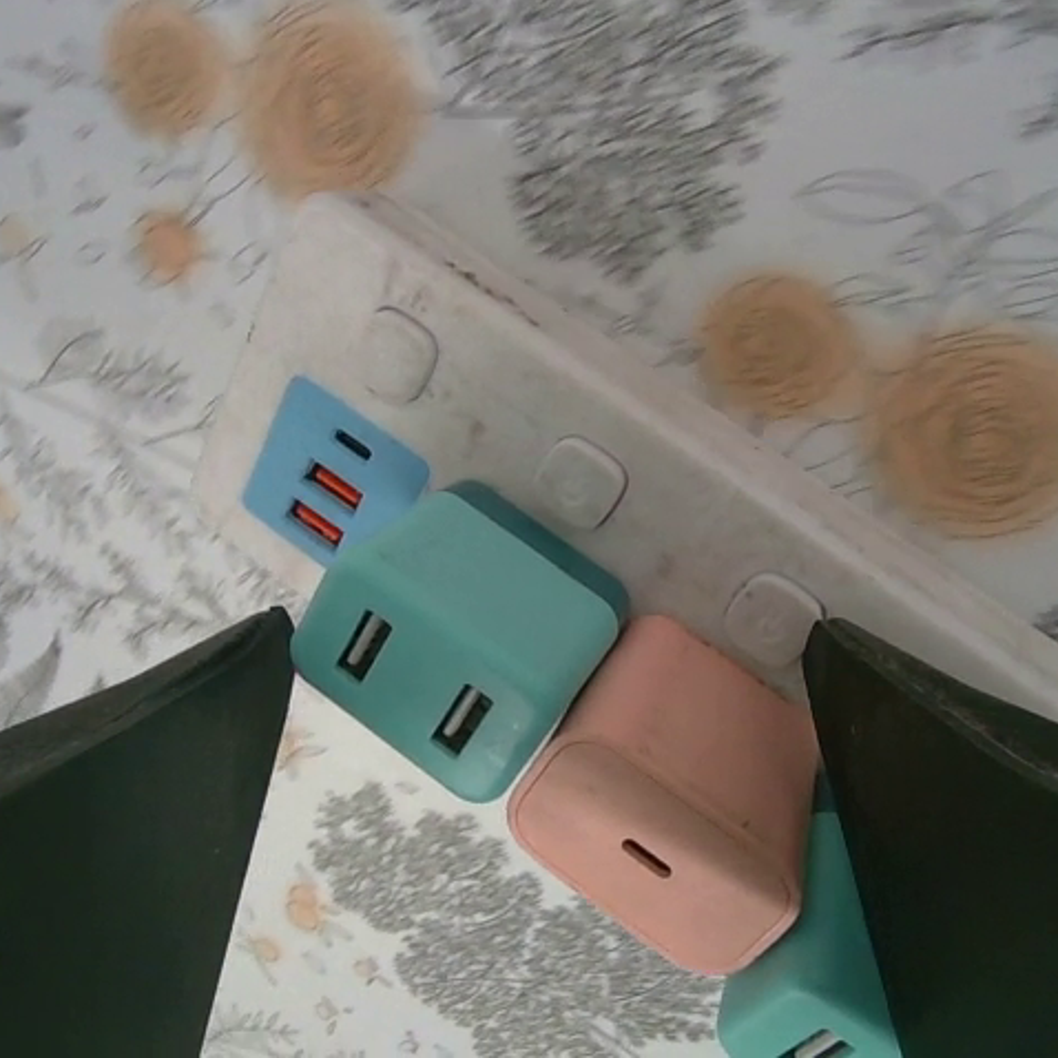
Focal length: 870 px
To crop the teal adapter at (459, 627) out of the photo while keeping the teal plug at (808, 1001), which edge should you trim from: top or bottom? Top
In a mirrored copy of the camera image, which side of the teal plug at (808, 1001) would the teal adapter at (459, 627) appear on: left or right? Right
Hauling the teal adapter at (459, 627) over to the teal plug at (808, 1001), which side of the teal adapter at (459, 627) is the leading side, left or right? Right
